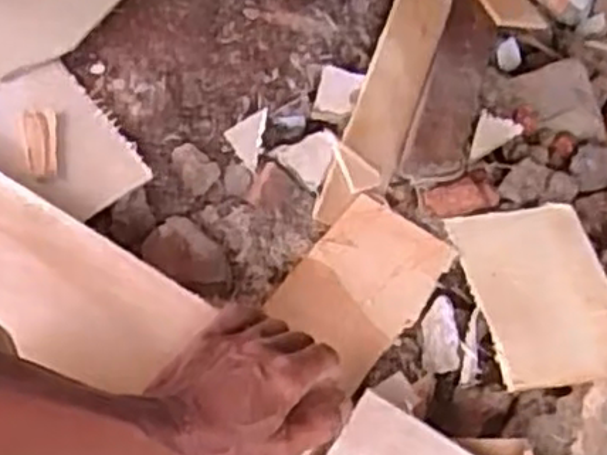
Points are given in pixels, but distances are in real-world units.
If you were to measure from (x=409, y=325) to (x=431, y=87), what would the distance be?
0.765 feet

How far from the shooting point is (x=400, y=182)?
0.81 meters

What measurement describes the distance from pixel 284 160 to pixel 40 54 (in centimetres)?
23.0

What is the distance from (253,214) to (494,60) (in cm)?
30.2

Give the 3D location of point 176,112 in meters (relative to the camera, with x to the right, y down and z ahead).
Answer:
(-0.111, -0.100, 0.785)

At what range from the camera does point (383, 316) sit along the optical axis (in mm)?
727

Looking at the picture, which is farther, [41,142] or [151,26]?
[151,26]

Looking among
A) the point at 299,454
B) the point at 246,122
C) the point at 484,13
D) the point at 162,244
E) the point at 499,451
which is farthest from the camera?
the point at 484,13

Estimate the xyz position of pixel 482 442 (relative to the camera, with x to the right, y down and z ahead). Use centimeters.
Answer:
(12.4, 14.9, 62.9)

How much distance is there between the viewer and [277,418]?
0.54 meters

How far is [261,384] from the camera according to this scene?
21.29 inches

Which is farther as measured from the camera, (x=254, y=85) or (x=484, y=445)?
(x=254, y=85)

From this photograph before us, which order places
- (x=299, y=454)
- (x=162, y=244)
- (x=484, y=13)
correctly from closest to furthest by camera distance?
(x=299, y=454)
(x=162, y=244)
(x=484, y=13)

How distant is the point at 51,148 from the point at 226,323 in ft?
0.81

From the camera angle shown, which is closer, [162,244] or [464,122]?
[162,244]

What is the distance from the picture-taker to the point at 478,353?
0.70 meters

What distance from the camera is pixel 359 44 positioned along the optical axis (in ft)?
2.91

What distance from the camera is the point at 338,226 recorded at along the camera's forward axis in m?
0.77

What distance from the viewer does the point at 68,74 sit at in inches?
30.47

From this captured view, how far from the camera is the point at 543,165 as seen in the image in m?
0.83

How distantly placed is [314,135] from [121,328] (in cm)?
28.4

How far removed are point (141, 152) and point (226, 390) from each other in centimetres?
27.9

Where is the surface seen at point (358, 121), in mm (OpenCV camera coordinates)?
(48, -95, 809)
